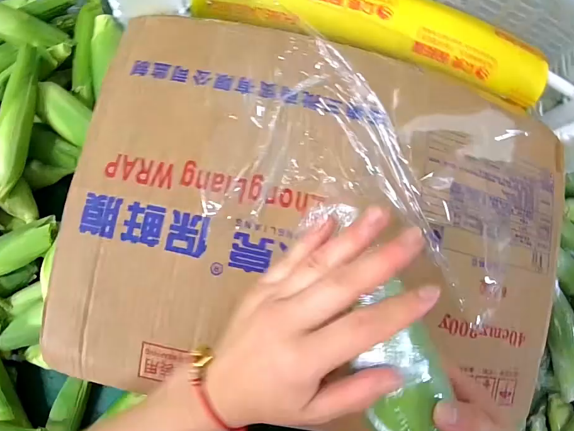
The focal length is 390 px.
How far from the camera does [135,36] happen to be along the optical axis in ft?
1.070

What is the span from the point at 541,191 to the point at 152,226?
386 mm

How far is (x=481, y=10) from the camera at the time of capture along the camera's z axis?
40.1 cm

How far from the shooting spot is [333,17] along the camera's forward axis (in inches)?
14.48

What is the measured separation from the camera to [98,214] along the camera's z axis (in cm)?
29.2

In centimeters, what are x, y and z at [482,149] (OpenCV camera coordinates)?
(19.3, -7.1, 35.0)

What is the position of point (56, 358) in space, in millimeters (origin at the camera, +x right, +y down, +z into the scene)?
(-194, 112, 265)

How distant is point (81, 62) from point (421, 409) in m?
0.619

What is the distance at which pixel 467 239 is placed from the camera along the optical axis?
33.3 cm

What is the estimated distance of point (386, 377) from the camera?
0.595 feet

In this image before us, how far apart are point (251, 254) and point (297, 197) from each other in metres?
0.059

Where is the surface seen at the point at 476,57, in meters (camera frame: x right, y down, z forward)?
(0.208, -0.183, 0.372)

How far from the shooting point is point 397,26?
0.365 m

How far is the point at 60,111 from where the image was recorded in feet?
1.591

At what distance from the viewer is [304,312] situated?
0.191 metres

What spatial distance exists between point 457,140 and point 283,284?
240 millimetres

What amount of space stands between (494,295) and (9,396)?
66.9 centimetres
